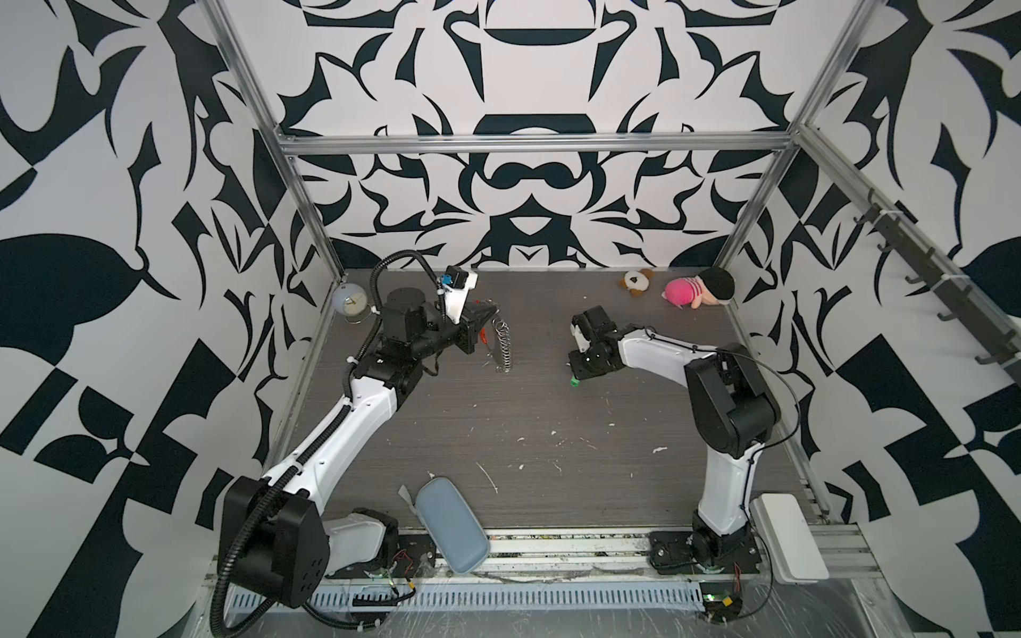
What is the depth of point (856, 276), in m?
0.757
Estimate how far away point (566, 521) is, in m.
0.796
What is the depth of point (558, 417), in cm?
94.1
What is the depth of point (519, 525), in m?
0.793
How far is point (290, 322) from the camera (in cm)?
102.5
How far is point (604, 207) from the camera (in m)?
1.129
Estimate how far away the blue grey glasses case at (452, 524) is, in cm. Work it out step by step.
Real span ≈ 18.3 cm
Endpoints: (428, 480), (477, 567)
Span in the image = √((477 − 428)² + (567 − 480)²) = 100 px
Focal length ≈ 400 px
Depth = focal length × real span / span in the image = 400 × 18.3 / 100 = 73.2 cm
